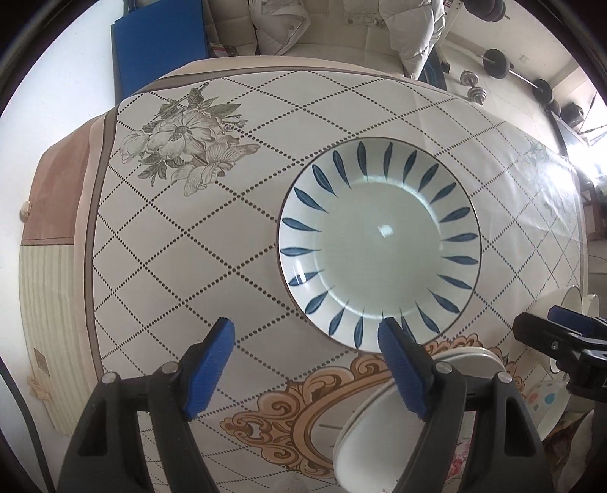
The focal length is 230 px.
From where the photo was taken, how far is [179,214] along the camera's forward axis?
194 millimetres

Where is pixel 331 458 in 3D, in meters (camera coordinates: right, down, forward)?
(0.029, 0.215, 0.180)

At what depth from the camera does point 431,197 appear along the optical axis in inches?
7.25

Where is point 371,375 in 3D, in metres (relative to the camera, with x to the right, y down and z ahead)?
(0.060, 0.105, 0.185)

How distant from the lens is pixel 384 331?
0.10 meters

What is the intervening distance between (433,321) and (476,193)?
144 mm

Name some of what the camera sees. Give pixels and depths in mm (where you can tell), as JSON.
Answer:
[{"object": "blue-leaf plate", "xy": [379, 247], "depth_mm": 189}, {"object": "dotted bowl", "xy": [546, 398]}]

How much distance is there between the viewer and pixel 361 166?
0.599ft

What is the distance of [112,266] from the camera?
0.634ft

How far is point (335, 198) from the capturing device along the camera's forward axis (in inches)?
7.46

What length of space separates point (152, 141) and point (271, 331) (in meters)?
0.24

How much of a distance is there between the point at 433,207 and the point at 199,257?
0.22 m

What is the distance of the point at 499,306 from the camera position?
0.18 metres

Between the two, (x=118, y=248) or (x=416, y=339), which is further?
(x=118, y=248)

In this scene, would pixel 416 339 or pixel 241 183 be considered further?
pixel 241 183

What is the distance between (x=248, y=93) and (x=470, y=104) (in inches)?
10.95

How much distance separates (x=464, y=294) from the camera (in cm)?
16.1
